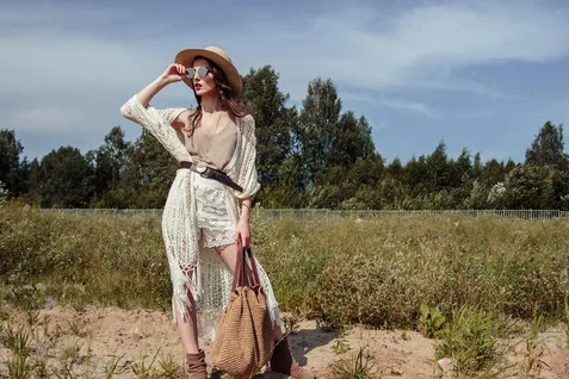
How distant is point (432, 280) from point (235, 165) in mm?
2365

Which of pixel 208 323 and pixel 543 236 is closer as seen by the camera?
pixel 208 323

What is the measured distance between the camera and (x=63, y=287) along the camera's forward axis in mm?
6203

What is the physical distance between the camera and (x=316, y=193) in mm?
33390

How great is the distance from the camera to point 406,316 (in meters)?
4.93

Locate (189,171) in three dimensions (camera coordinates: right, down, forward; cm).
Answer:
(-62, -12, 380)

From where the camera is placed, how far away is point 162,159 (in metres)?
40.5

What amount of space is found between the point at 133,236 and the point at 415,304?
4.92 metres

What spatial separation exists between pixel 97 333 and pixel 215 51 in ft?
8.77

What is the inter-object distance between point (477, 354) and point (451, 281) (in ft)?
4.36

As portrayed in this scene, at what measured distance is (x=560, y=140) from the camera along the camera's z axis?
60653 mm

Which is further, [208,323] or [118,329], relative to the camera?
[118,329]

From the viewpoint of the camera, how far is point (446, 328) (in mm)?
4332

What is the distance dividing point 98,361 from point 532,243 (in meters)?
8.46

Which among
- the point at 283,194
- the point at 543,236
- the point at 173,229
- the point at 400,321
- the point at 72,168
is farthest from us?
the point at 72,168

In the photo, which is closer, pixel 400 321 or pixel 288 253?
pixel 400 321

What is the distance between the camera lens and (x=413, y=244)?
934cm

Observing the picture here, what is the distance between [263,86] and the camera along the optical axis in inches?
1649

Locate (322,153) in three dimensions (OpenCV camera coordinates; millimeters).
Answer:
(3216, -3064, 48942)

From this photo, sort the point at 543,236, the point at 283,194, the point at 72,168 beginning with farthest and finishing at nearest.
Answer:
1. the point at 72,168
2. the point at 283,194
3. the point at 543,236

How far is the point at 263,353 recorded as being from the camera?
11.9 ft

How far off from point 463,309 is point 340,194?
31.2 meters

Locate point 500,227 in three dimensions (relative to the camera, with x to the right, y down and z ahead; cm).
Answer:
(477, 83, 1279)
